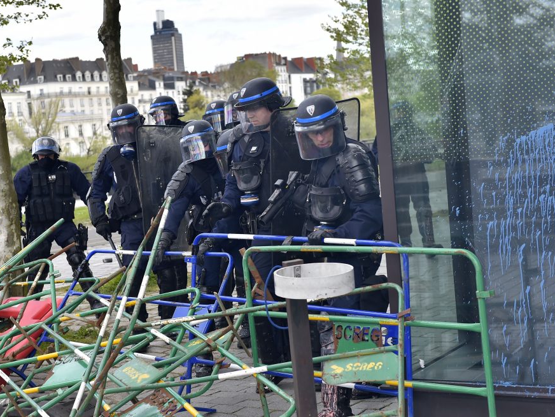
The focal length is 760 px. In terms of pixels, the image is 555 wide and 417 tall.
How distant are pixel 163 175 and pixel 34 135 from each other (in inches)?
2766

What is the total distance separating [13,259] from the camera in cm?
490

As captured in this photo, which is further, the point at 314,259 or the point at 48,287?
the point at 48,287

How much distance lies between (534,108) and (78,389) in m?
2.69

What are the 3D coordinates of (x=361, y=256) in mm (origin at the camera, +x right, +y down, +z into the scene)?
(548, 312, 4965)

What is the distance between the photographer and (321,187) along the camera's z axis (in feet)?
16.5

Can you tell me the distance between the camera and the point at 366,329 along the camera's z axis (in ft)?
12.5

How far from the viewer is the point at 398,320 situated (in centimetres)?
364

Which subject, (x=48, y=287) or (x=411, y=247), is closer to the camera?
(x=411, y=247)

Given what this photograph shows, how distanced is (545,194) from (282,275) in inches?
61.3

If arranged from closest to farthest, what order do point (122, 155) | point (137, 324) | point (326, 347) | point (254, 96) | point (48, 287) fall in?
point (137, 324) → point (326, 347) → point (254, 96) → point (122, 155) → point (48, 287)

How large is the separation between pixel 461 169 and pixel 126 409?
214cm

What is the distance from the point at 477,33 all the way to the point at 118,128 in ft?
13.9

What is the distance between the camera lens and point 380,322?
3695 millimetres

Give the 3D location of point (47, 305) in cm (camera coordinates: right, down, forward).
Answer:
(-163, 69, 541)

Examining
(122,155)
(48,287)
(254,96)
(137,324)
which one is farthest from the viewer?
(48,287)

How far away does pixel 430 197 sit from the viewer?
4.16m

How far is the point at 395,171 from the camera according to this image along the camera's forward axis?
4.24 m

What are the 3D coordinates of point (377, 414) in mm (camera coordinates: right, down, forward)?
(445, 920, 3416)

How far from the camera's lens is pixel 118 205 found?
23.9ft

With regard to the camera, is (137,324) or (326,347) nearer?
(137,324)

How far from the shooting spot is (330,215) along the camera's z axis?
4.92 metres

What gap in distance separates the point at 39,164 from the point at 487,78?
5.63 metres
